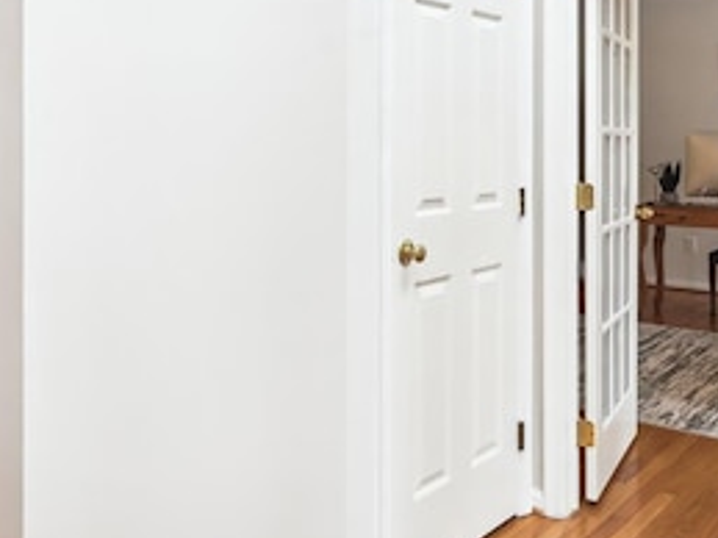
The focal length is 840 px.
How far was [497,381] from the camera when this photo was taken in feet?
8.63

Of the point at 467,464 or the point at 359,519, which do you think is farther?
the point at 467,464

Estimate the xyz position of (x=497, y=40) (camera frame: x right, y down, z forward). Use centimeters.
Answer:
(41, -69, 247)

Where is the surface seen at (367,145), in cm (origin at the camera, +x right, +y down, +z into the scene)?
(2, -30, 200)

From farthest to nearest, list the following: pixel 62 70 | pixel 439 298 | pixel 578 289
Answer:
pixel 578 289, pixel 439 298, pixel 62 70

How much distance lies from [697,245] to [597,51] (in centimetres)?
464

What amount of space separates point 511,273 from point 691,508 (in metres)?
1.01

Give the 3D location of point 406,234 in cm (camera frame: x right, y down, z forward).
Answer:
(12, -10, 219)

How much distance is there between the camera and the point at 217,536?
2.05 metres

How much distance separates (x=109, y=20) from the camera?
184 cm

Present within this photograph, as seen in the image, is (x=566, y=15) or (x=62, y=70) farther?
(x=566, y=15)

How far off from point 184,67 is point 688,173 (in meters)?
4.62

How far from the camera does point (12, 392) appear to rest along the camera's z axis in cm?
197

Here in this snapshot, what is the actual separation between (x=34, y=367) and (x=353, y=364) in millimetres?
739

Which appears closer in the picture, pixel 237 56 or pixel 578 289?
pixel 237 56

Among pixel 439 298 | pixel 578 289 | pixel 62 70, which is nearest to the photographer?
pixel 62 70

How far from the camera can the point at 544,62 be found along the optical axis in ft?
8.51

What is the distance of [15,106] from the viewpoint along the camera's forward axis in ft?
6.13

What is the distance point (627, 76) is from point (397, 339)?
167cm

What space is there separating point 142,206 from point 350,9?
0.67m

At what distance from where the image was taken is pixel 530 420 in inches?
110

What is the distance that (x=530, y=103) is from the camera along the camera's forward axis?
262 centimetres

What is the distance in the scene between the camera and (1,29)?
1.89 meters
